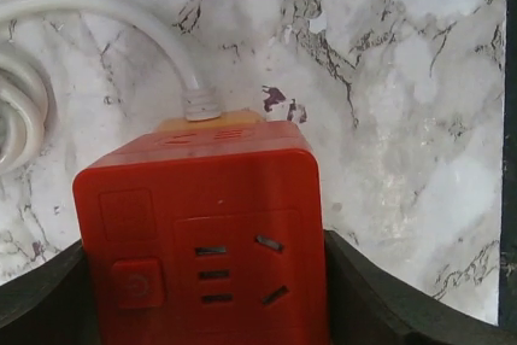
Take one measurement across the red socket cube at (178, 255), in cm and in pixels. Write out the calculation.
True size ~ 5.6 cm
Opposite edges: (90, 262), (322, 244)
Apparent size = sqrt((322 - 90)**2 + (262 - 244)**2) = 233 px
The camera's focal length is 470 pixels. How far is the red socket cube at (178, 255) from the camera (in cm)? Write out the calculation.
Depth = focal length * true size / apparent size = 470 * 5.6 / 233 = 11.3 cm
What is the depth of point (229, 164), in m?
0.11
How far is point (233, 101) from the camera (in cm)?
19.5
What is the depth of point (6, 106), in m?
0.18
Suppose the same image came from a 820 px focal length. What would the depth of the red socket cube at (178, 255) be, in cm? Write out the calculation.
Depth = focal length * true size / apparent size = 820 * 5.6 / 233 = 19.7 cm
